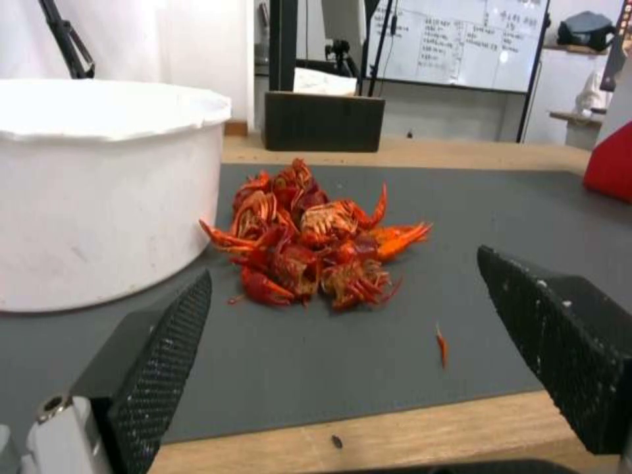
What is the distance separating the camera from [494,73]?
2.726 m

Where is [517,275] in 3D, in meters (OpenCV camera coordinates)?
(0.061, 0.008, 0.096)

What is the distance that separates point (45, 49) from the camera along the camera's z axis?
601 millimetres

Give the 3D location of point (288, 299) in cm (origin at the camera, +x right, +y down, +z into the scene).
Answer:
(-1.9, 3.0, 22.4)

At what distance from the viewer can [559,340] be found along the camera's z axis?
0.080 metres

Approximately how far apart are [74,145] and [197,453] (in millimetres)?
134

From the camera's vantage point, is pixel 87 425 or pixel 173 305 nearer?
pixel 87 425

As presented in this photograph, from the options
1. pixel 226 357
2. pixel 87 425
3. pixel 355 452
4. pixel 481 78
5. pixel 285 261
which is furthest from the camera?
pixel 481 78

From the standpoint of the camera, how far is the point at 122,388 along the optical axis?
70 millimetres

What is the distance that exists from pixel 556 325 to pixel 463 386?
4.60 inches

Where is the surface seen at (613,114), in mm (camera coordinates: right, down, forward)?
(469, -151, 499)

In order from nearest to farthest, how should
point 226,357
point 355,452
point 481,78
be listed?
point 355,452
point 226,357
point 481,78

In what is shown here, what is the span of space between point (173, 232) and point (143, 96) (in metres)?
0.182

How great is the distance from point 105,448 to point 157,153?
0.156 metres

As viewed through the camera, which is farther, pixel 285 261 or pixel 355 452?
pixel 285 261

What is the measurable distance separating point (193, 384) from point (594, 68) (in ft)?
12.214

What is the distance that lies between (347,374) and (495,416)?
8.1 centimetres

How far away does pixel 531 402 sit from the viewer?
180mm

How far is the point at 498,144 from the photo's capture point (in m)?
0.831

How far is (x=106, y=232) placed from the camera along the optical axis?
0.194m

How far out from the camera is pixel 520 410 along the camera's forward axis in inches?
6.90

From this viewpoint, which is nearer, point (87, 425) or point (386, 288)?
point (87, 425)

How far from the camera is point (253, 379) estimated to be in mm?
178
